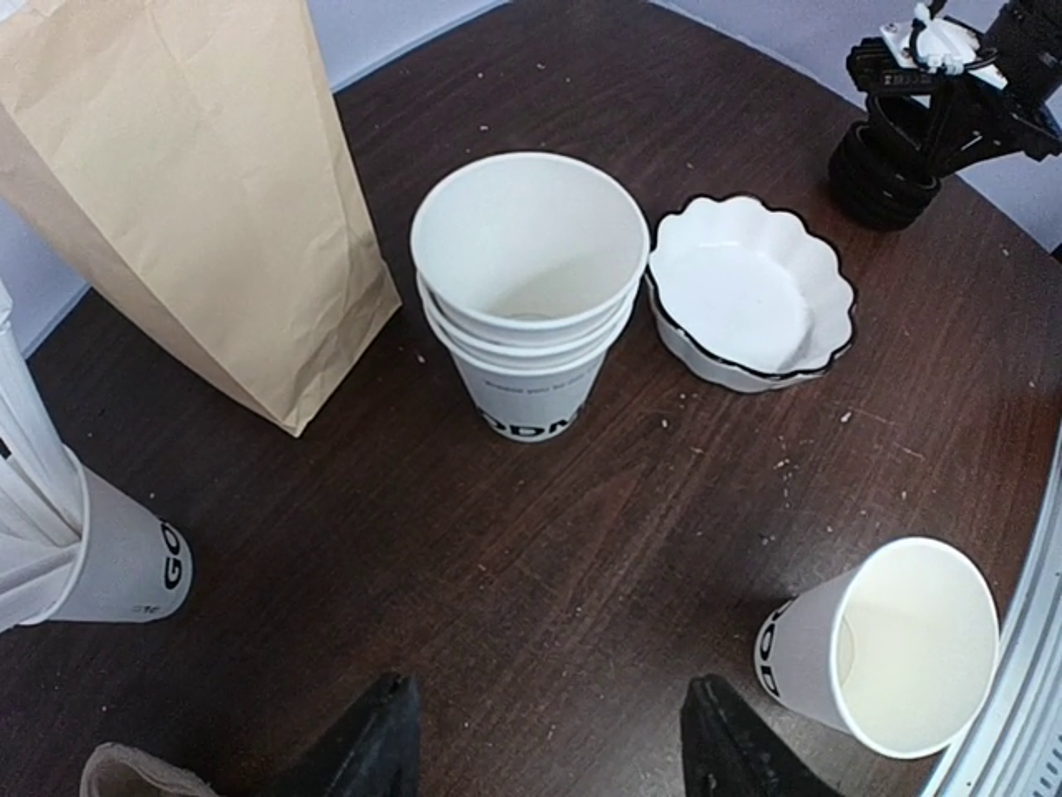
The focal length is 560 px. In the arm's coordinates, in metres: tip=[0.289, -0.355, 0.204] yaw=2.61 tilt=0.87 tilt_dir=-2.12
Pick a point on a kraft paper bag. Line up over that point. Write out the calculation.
Kraft paper bag: at (175, 153)
Where the gripper would land: (542, 678)
Offset right in the picture ≈ -0.130 m
Offset up in the picture ≈ 0.152 m
Picture right, in the arm's axes = (cos(yaw), sin(yaw)) = (cos(2.61), sin(2.61)) = (-0.862, 0.507)
Picture up, in the arm's axes = (-sin(yaw), cos(yaw)) = (-0.507, -0.862)
Move = offset right × picture right + offset up × picture up = -0.130 × (-0.862, 0.507) + 0.152 × (-0.507, -0.862) = (0.035, -0.197) m
Goal = tip + move = (0.289, -0.355) + (0.035, -0.197) = (0.324, -0.552) m
Distance to move = √(0.035² + (-0.197)²) = 0.200 m
Lined up before moving (within 0.02 m)? 0.200 ≥ 0.02, so no
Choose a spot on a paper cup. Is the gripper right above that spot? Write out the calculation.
Paper cup: at (883, 655)
Where the gripper would land: (542, 678)
Offset right in the picture ≈ 0.178 m
Offset up in the picture ≈ -0.002 m
Picture right, in the arm's axes = (cos(yaw), sin(yaw)) = (cos(2.61), sin(2.61)) = (-0.862, 0.507)
Picture up, in the arm's axes = (-sin(yaw), cos(yaw)) = (-0.507, -0.862)
Move = offset right × picture right + offset up × picture up = 0.178 × (-0.862, 0.507) + (-0.002) × (-0.507, -0.862) = (-0.152, 0.092) m
Goal = tip + move = (0.289, -0.355) + (-0.152, 0.092) = (0.137, -0.263) m
Distance to move = √((-0.152)² + 0.092²) = 0.178 m
Lined up (within 0.02 m)? 0.178 ≥ 0.02, so no
